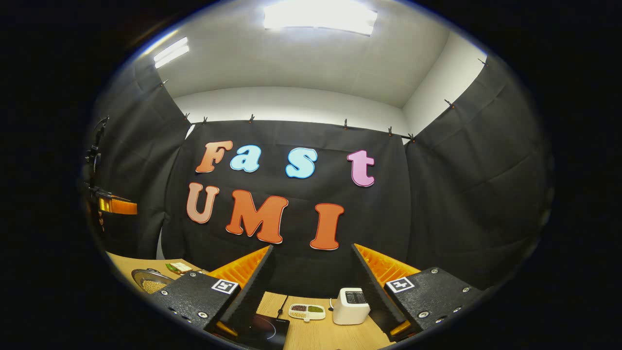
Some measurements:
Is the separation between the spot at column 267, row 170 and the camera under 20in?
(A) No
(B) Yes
A
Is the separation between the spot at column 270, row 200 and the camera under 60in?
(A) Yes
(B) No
A
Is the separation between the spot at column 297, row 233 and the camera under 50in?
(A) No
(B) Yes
B
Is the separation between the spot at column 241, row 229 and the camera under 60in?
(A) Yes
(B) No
A
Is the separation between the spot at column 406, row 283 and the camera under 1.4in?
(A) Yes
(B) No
B
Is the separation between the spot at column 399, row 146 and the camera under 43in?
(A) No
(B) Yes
B
